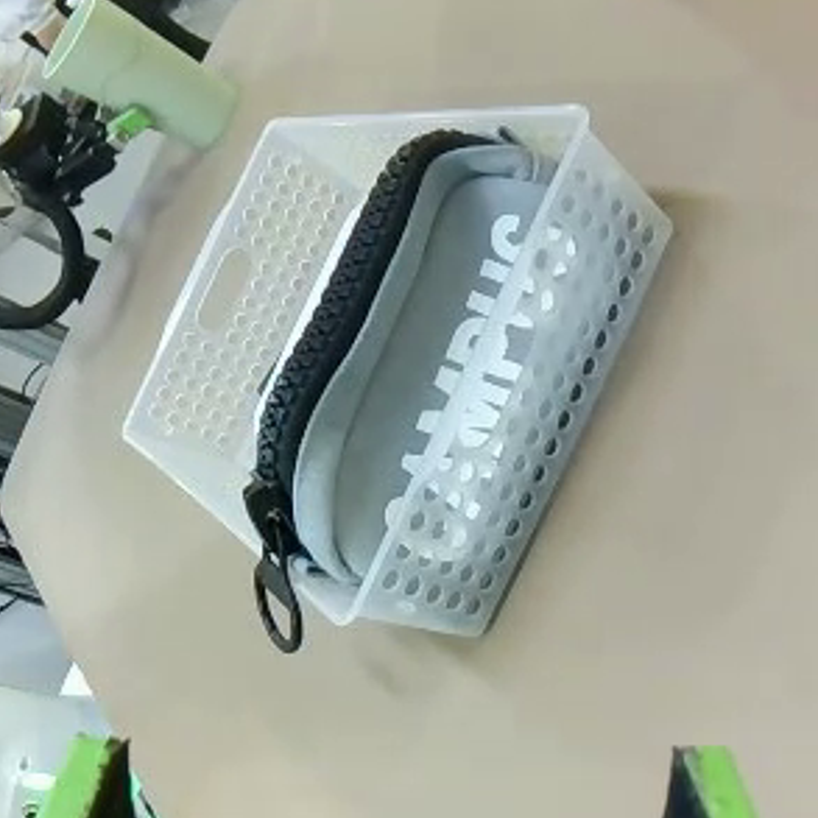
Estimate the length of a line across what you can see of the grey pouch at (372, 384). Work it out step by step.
Physical size: about 5.9 cm
Edge pixels: (294, 348), (425, 409)
Size in the image = sqrt((425 - 294)^2 + (409 - 348)^2) = 145 px
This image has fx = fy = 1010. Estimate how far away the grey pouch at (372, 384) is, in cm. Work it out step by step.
Distance = focal length * physical size / size in the image = 1010 * 5.9 / 145 = 41.1 cm
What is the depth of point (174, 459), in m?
0.56
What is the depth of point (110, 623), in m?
0.70
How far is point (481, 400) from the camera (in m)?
0.37
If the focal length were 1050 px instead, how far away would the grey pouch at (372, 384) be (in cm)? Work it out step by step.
Distance = focal length * physical size / size in the image = 1050 * 5.9 / 145 = 42.7 cm
